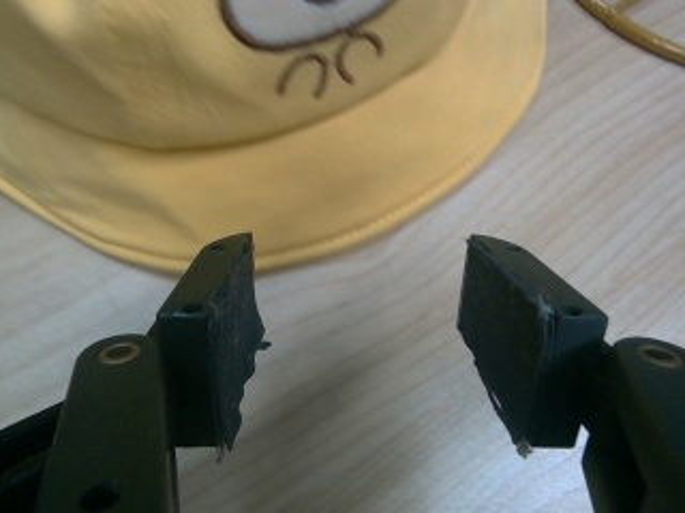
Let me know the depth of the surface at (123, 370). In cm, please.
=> Around 6.5 cm
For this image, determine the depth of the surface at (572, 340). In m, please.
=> Around 0.075 m
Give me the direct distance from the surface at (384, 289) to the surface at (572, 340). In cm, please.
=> Around 7.4 cm
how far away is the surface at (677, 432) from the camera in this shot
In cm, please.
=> Around 5.6 cm
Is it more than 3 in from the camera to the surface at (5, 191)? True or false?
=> True
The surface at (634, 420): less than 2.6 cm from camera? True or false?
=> False
